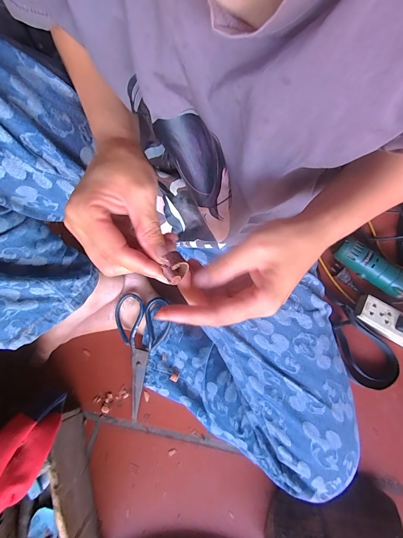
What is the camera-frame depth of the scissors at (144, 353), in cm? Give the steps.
Edge pixels: (118, 301), (137, 417)
Real size across the view ≈ 19.9 cm
Size in the image = √((137 − 118)² + (417 − 301)²) = 118 px
Focal length ≈ 280 px
Distance from the camera = focal length × real size ÷ size in the image = 280 × 19.9 ÷ 118 = 47.2 cm
